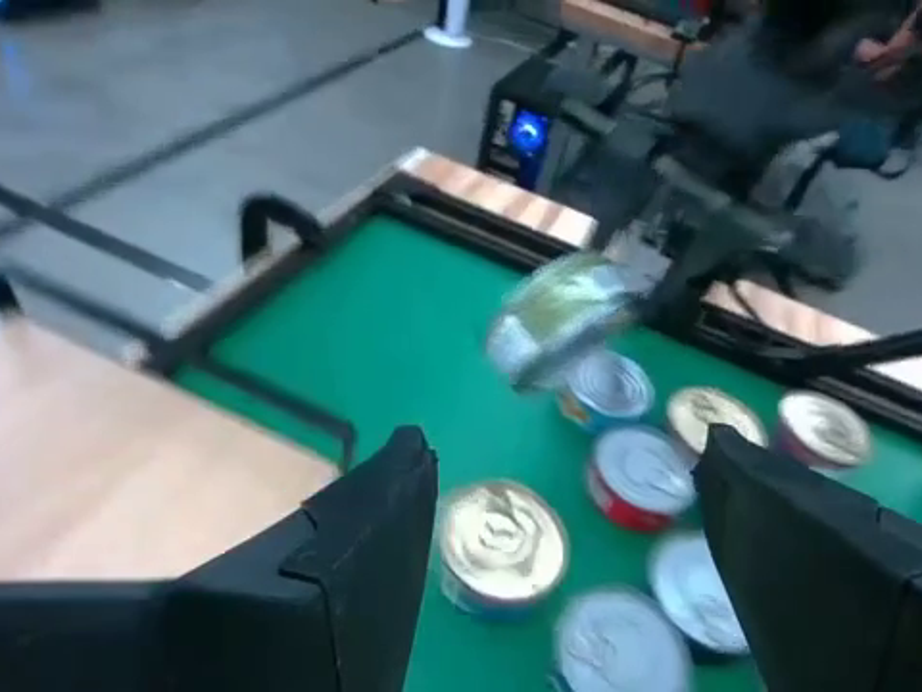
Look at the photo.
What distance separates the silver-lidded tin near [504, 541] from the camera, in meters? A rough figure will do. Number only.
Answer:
0.42
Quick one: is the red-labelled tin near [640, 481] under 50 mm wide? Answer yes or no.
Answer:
No.
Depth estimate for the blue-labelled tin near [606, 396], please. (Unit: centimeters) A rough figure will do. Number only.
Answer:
55
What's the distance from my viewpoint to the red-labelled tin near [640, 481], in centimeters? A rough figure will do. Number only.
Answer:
49
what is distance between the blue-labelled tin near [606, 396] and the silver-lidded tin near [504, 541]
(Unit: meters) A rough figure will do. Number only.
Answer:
0.19
